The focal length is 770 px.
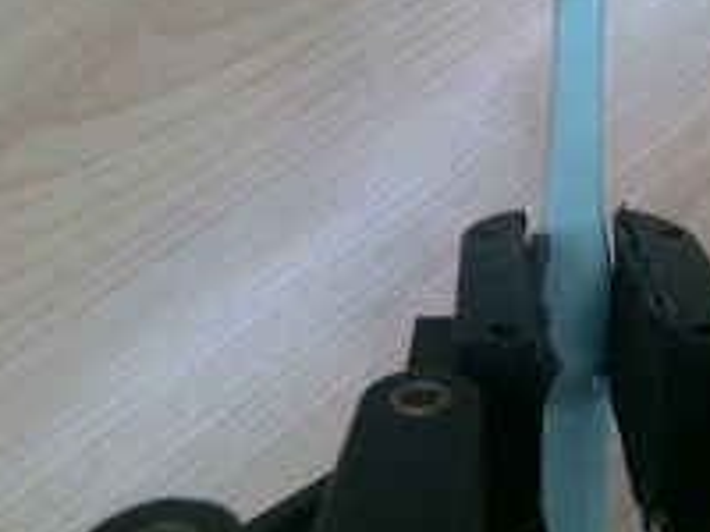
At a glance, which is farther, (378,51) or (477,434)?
(378,51)

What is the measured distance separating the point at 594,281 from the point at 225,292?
0.093 metres

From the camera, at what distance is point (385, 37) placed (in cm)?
16.3

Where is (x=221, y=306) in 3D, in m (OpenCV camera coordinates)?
(-0.027, 0.008, 0.169)

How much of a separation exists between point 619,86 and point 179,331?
105mm

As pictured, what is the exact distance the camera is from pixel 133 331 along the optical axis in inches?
6.79

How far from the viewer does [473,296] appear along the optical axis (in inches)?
3.37

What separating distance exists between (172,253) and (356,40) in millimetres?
59

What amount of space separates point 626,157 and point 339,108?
0.061 meters

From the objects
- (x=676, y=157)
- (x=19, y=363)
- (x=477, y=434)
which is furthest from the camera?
(x=19, y=363)

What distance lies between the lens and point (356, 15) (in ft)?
0.541

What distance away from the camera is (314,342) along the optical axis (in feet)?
0.541

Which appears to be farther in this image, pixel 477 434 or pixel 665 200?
pixel 665 200

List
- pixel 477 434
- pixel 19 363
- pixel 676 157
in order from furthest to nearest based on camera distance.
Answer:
1. pixel 19 363
2. pixel 676 157
3. pixel 477 434

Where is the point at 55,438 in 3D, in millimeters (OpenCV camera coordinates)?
(-61, 36, 175)

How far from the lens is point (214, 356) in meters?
0.169

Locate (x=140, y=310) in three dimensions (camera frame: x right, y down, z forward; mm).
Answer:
(-44, 9, 172)

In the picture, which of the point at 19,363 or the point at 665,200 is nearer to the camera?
the point at 665,200

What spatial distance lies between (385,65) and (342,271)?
4.4 cm

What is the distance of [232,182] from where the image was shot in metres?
0.169

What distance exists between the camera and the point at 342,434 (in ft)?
0.535

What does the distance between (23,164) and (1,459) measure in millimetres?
62

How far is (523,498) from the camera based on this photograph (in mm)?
80
